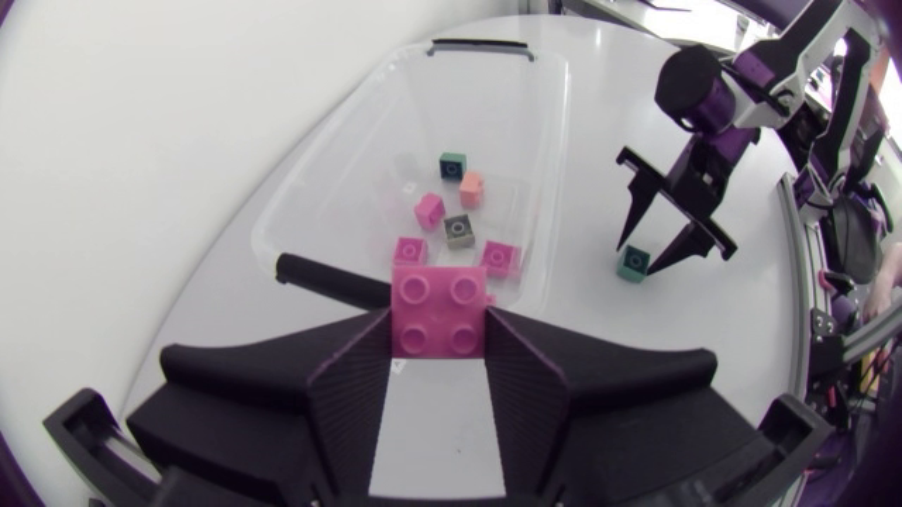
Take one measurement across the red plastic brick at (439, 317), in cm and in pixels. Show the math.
Physical span ~ 3.0 cm
Opposite edges: (439, 266), (439, 357)
Apparent span = 357 - 266 = 91 px
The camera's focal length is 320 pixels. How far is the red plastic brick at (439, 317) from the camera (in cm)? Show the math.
Distance = focal length * physical span / apparent span = 320 * 3.0 / 91 = 10.5 cm
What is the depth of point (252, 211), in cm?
46.0
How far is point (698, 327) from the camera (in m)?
0.26
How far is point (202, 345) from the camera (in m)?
0.34
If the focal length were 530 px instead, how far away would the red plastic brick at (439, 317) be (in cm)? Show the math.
Distance = focal length * physical span / apparent span = 530 * 3.0 / 91 = 17.5 cm
